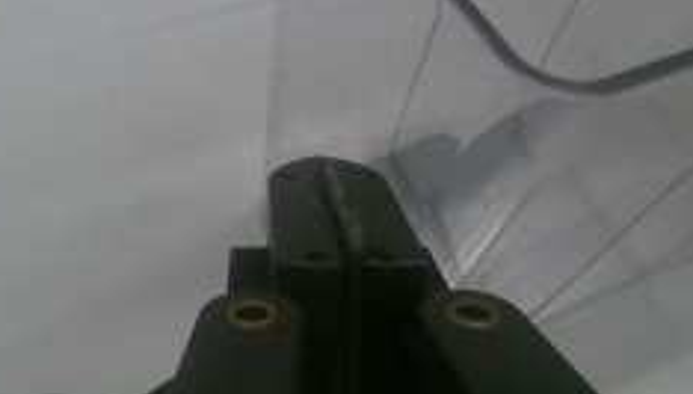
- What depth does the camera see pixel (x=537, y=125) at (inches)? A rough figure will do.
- Its depth is about 3 in.
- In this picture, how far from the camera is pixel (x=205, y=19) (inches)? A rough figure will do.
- Somewhere near 8 in.
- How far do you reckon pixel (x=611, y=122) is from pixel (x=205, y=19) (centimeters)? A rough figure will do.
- Looks like 16 cm.
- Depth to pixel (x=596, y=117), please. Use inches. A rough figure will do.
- Roughly 3 in from the viewpoint.
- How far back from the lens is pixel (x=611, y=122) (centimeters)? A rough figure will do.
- Estimated at 7 cm.
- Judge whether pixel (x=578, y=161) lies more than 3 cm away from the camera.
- yes
